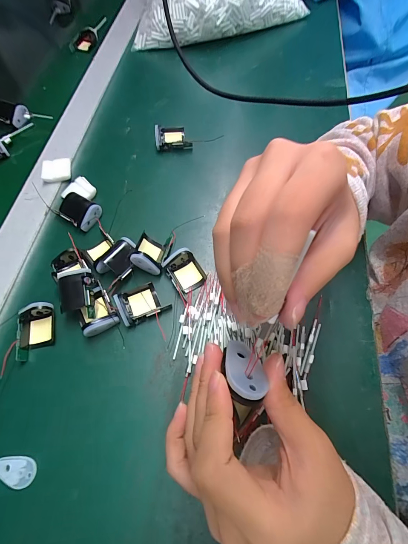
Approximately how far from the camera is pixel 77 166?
0.380 m

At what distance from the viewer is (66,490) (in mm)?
233

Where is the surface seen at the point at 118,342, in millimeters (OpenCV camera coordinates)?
(-89, 73, 284)

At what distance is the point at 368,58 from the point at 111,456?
0.972 metres

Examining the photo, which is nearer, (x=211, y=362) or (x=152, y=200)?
(x=211, y=362)

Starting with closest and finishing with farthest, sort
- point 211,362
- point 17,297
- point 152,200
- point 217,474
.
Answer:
point 217,474 → point 211,362 → point 17,297 → point 152,200

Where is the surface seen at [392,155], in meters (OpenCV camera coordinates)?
(0.168, -0.104, 0.245)

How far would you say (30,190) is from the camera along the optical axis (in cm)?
36.5

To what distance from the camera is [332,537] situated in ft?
0.433

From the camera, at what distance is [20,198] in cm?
36.5

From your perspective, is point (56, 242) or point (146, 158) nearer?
point (56, 242)

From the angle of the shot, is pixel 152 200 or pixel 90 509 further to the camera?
pixel 152 200

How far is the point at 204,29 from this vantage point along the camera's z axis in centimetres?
50.1

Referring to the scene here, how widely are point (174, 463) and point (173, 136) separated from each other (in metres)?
0.404

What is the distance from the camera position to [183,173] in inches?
15.32

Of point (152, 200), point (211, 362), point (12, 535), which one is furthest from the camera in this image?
point (152, 200)

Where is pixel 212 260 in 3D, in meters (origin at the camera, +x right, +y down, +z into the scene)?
(0.010, -0.013, 0.327)

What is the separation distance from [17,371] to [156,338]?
0.460 feet

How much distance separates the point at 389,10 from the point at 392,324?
799 millimetres

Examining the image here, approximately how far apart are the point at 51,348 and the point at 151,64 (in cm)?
53.6

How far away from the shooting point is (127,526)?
0.223m

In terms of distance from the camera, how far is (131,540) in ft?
0.718

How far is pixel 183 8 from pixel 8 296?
0.553 metres
